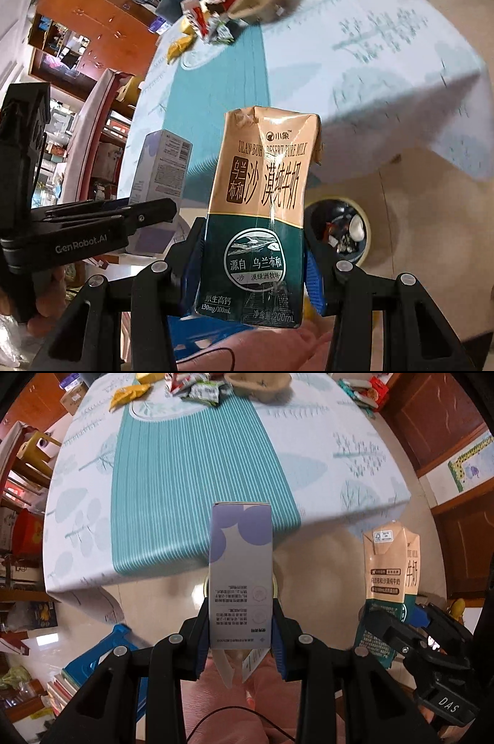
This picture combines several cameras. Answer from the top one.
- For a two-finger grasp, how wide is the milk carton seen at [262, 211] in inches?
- 1.7 inches
